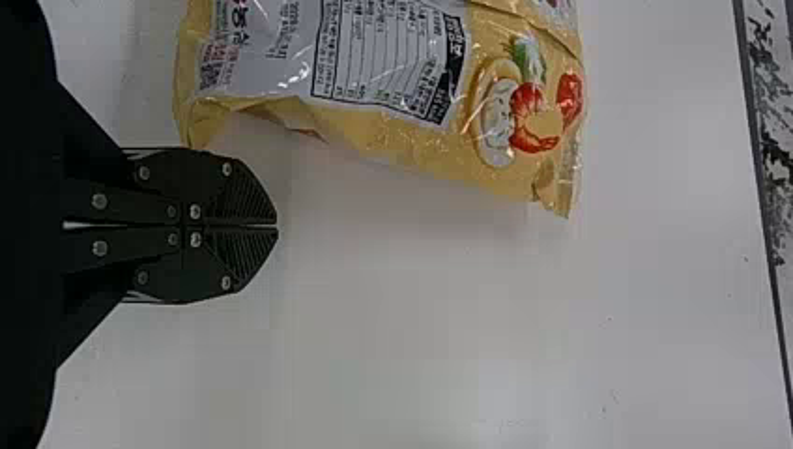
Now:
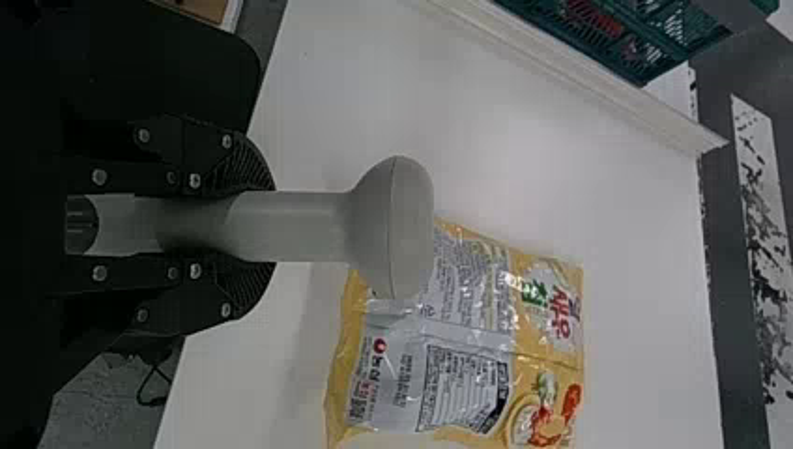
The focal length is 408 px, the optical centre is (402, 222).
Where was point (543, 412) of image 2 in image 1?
[527, 92]
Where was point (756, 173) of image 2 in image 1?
[764, 27]
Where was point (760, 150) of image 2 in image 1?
[768, 2]
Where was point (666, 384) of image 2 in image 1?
[694, 145]
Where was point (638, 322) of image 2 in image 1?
[653, 68]
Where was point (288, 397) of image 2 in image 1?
[121, 104]
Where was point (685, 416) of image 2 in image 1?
[719, 183]
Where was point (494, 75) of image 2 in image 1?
out of view
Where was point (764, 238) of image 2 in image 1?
[772, 98]
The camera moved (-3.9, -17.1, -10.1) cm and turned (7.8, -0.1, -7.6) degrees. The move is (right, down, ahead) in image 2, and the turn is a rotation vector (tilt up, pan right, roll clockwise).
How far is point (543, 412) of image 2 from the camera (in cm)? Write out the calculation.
Match in image 1: (527, 92)
Lens distortion: small
Without the rotation = (527, 92) rotated by (-7.8, 0.1, 7.6) degrees = (536, 168)
Parallax in y = 168 - 412 = -244 px
Pixels from centre = 168 - 222 = -54 px
Depth = (focal length * move down - pixels from centre * move ahead) / parallax = (408 * (-17.1) - (-54) * (-10.1)) / (-244) = (-6976.8 - 545.4) / (-244) = -7522.2 / (-244) = 30.8 cm
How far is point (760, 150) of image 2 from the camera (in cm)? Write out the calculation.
Match in image 1: (768, 2)
Lens distortion: small
Without the rotation = (768, 2) rotated by (-7.8, 0.1, 7.6) degrees = (771, 115)
Parallax in y = 115 - 150 = -35 px
Pixels from centre = 115 - 222 = -107 px
Depth = (focal length * move down - pixels from centre * move ahead) / parallax = (408 * (-17.1) - (-107) * (-10.1)) / (-35) = (-6976.8 - 1080.7) / (-35) = -8057.5 / (-35) = 230.2 cm
